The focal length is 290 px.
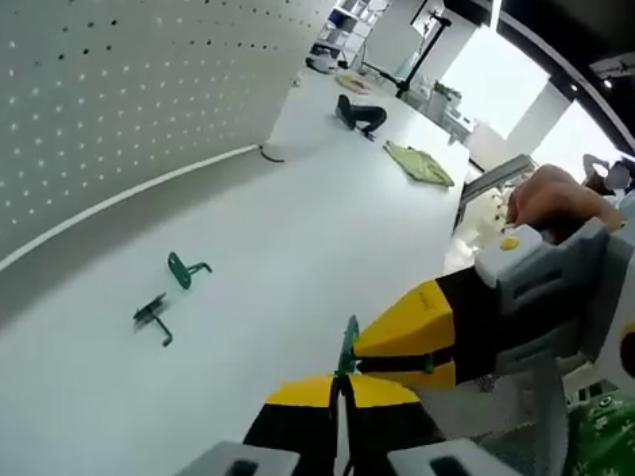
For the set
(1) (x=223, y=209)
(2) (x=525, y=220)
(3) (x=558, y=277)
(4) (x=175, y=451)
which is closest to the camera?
(3) (x=558, y=277)

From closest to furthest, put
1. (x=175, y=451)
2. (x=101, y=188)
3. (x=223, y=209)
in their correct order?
(x=175, y=451) → (x=101, y=188) → (x=223, y=209)

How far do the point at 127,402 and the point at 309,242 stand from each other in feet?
1.039

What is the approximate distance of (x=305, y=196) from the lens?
1.605 feet

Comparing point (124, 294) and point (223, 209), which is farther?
point (223, 209)

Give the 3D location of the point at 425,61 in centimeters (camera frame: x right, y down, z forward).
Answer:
(199.3, -339.4, 439.4)

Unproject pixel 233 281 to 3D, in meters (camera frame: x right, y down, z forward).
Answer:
(-0.097, 0.049, 0.318)

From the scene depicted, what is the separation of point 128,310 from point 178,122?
0.239 meters

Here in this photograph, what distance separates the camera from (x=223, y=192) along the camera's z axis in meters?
0.408

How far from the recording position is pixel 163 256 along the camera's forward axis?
0.969 feet

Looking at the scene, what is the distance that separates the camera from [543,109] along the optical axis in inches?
146.98

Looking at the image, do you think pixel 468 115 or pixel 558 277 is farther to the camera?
pixel 468 115

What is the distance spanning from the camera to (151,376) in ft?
0.676

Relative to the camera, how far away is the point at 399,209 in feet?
1.985

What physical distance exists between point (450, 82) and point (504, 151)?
168.3 centimetres

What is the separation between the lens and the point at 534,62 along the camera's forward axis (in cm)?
339.9

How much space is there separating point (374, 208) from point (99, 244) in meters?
0.477

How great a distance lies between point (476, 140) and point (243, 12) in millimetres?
5588

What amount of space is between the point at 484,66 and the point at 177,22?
5.784 meters

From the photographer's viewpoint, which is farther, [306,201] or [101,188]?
[306,201]

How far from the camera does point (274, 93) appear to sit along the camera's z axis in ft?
1.467

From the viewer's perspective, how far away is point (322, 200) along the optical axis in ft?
1.649

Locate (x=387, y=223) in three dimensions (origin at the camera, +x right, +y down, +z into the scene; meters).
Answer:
(0.136, -0.029, 0.544)
